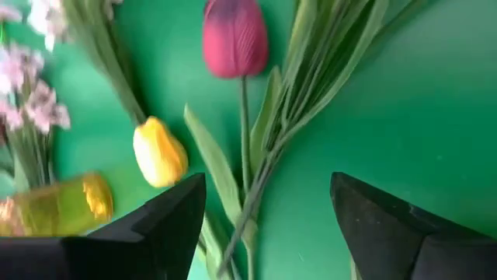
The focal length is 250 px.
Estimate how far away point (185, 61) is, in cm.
17.9
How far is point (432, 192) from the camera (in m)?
0.11
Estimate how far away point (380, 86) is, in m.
0.12
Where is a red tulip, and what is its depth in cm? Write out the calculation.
Location: (235, 39)
Opposite edges: (203, 38), (267, 38)
Size in the image = 267 - 203 = 64 px
True size ≈ 3.3 cm
Depth = focal length * true size / size in the image = 250 * 3.3 / 64 = 12.9 cm
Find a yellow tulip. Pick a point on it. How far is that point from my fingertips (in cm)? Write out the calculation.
Where the fingertips would meet: at (272, 180), depth ≈ 10.9 cm
Yellow tulip: at (159, 152), depth ≈ 17.6 cm
Ahead = object depth - fingertip depth = 17.6 - 10.9 = 6.7 cm
Right of the fingertips ≈ -7.2 cm
Down from the fingertips ≈ -0.9 cm
Total distance = sqrt(ahead^2 + right^2 + down^2) = sqrt(6.7^2 + (-7.2)^2 + (-0.9)^2) = 9.9 cm
